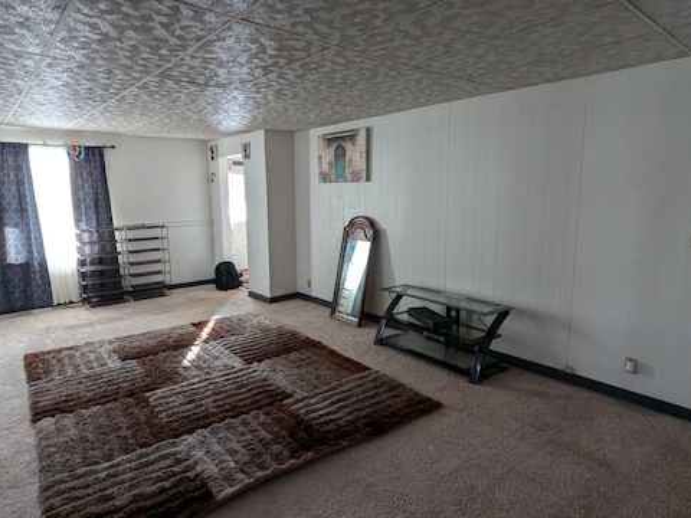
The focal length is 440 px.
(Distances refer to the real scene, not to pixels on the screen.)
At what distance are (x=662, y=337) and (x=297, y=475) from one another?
2388 millimetres

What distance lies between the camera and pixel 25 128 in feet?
16.9

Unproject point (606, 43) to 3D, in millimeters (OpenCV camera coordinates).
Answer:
(1346, -1108, 2290)

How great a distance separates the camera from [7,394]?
10.4ft

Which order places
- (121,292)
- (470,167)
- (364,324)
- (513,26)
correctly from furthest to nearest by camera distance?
(121,292), (364,324), (470,167), (513,26)

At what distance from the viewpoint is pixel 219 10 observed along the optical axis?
177 cm

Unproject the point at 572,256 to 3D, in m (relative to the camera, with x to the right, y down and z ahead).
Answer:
(1.62, -0.01, 3.17)

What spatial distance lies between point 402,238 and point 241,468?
275cm

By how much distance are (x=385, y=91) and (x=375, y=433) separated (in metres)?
2.39

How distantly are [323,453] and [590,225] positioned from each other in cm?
232

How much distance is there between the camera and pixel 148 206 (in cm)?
623

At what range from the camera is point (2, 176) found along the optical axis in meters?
5.02

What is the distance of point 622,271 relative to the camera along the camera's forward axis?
2942 millimetres

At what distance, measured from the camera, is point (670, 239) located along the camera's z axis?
8.94 feet

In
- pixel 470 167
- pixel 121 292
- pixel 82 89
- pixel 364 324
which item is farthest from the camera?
pixel 121 292

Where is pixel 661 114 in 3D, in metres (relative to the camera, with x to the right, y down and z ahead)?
(1.91, -0.88, 2.69)

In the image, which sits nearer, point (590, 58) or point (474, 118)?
point (590, 58)

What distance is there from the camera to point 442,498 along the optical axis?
6.90 ft

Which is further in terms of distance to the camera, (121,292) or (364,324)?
(121,292)

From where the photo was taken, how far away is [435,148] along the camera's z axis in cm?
398

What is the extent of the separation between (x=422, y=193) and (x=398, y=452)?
7.97 ft

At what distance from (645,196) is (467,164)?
135 cm
